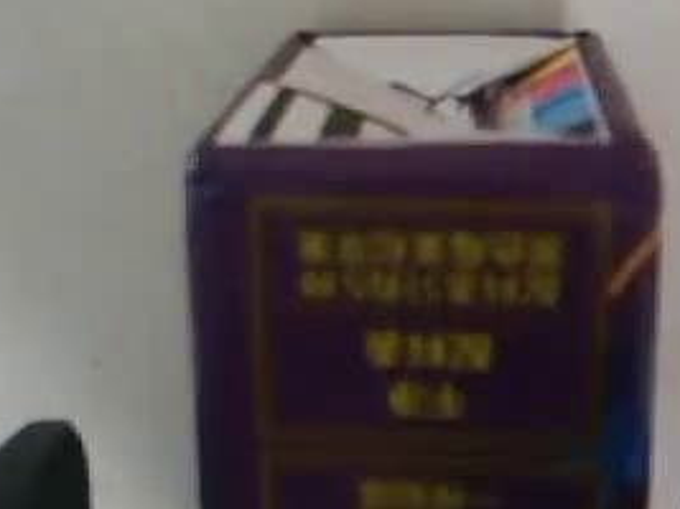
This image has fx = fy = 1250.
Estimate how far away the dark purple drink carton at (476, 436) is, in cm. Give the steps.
Physical span ≈ 3.3 cm
Opposite edges: (197, 436), (650, 436)
Apparent span = 650 - 197 = 453 px
Distance from the camera = focal length * physical span / apparent span = 1250 * 3.3 / 453 = 9.1 cm
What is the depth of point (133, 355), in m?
0.15
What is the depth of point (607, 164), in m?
0.09
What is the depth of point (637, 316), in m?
0.09
